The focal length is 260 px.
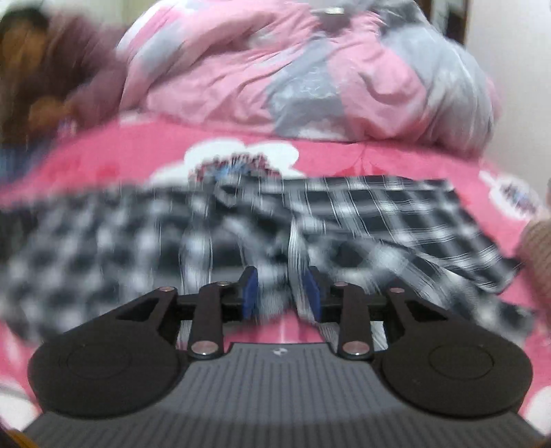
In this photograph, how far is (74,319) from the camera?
0.116 metres

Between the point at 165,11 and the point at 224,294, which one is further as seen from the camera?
the point at 165,11

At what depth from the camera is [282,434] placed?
0.112 feet

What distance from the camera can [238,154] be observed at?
32.7cm

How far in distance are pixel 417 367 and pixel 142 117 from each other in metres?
0.500

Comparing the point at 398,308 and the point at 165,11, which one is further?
the point at 165,11

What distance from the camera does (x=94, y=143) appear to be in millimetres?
310

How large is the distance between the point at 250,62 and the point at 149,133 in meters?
0.230

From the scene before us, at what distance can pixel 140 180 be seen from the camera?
0.257 m

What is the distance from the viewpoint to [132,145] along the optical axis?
0.316 meters

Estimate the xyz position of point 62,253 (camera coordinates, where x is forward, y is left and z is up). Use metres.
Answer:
(0.149, 0.176, -0.029)

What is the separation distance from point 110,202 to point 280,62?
0.367m

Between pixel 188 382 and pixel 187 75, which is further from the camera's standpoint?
pixel 187 75

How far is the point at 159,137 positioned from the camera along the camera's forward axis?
0.343 metres

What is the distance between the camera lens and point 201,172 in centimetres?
27.9

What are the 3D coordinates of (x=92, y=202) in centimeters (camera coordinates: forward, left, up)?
(20.3, 18.7, 1.5)
